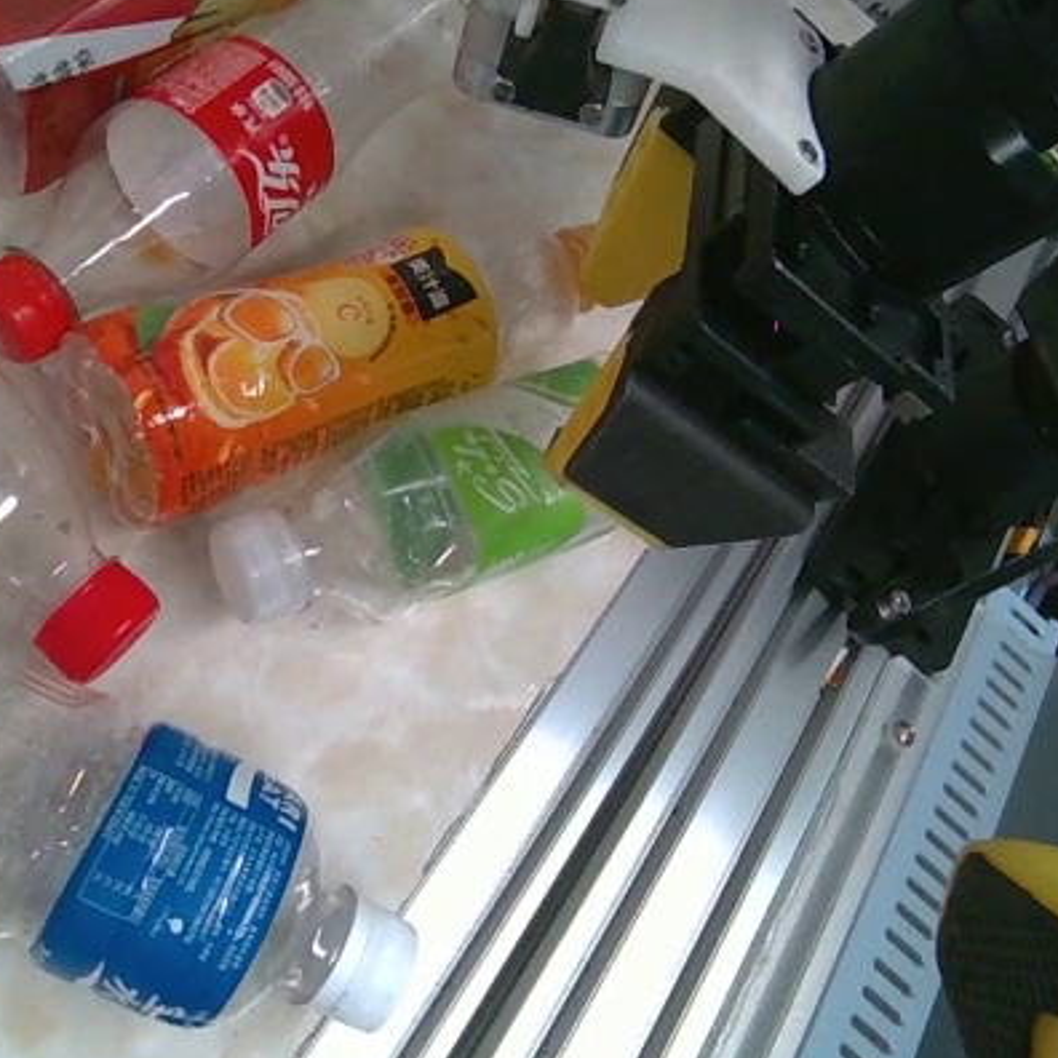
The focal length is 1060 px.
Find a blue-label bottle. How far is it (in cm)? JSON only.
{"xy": [177, 880], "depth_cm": 23.8}
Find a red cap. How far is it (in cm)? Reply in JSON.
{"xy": [97, 621], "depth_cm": 27.5}
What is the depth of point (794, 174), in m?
0.21
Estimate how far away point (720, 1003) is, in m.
0.34
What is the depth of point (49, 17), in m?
0.31
